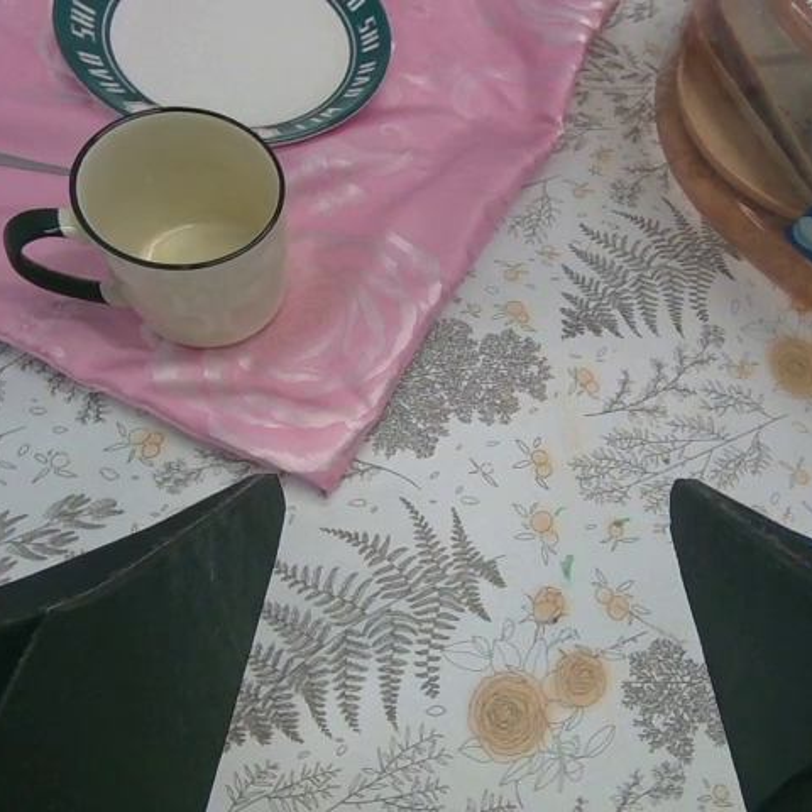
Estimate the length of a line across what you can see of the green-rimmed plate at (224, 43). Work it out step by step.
Physical size ≈ 18.0 cm
Edge pixels: (73, 73), (384, 73)
Size in pixels = 384 - 73 = 311 px
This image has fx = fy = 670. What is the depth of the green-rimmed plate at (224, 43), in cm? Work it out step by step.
Distance from the camera = focal length × physical size / size in pixels = 670 × 18.0 / 311 = 38.8 cm
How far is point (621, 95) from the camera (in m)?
0.498
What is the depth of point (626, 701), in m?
0.338
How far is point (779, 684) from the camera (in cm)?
9.6
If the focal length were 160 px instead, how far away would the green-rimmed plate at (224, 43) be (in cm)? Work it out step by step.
Distance from the camera = focal length × physical size / size in pixels = 160 × 18.0 / 311 = 9.3 cm
